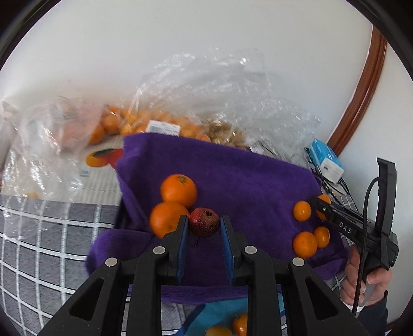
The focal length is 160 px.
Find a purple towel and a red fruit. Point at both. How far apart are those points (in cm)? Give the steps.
Purple towel: at (231, 175), depth ≈ 25.2 cm
Red fruit: at (204, 225), depth ≈ 11.0 cm
Difference in the image plane ≈ 5.9 cm
Depth difference = 25.2 − 11.0 = 14.2 cm
Distance = √(difference in the image plane² + depth difference²) = √(5.9² + 14.2²) = 15.4 cm
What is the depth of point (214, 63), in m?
0.204
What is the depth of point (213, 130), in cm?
29.4
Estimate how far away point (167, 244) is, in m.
0.082
